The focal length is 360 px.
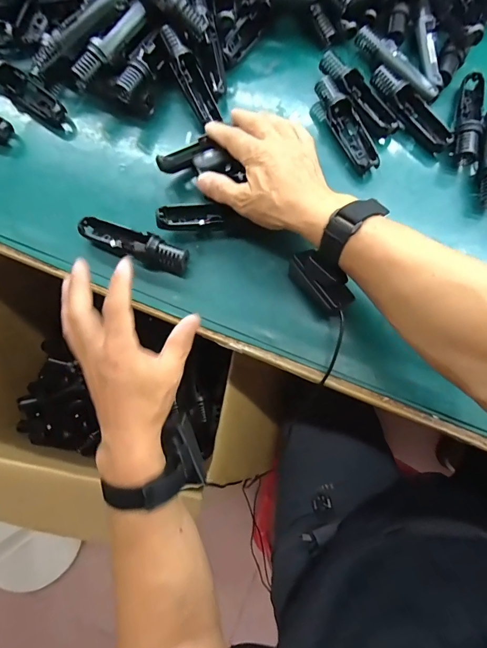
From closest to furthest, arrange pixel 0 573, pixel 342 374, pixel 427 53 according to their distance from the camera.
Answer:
pixel 342 374 → pixel 427 53 → pixel 0 573

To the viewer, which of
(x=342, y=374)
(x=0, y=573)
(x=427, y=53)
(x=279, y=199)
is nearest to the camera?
(x=279, y=199)

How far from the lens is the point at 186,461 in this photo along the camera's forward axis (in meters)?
0.360

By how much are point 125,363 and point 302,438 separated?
0.358 m

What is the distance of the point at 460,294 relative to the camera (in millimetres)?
262

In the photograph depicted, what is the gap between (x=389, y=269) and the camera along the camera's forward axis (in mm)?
294

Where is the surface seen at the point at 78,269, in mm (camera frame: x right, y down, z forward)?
(-150, -49, 329)

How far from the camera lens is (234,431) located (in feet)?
1.735

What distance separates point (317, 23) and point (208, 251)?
318 mm

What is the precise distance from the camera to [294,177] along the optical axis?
33.4cm

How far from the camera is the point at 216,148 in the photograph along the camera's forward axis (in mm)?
385

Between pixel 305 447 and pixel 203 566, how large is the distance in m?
0.261

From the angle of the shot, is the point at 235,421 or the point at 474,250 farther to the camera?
the point at 235,421

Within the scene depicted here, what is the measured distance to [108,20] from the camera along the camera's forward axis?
0.395 meters

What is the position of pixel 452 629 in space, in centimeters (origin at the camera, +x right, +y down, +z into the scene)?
(13.5, 19.8, 23.4)

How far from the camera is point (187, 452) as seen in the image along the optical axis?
364mm

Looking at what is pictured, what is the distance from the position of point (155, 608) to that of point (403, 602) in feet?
0.675

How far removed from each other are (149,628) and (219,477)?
0.208 meters

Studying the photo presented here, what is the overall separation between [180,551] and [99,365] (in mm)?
185

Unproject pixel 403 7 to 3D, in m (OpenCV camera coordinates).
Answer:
(0.194, -0.385, 0.439)

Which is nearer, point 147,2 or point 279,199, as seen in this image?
point 279,199

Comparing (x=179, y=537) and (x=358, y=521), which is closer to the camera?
(x=179, y=537)

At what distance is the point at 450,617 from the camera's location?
0.803ft
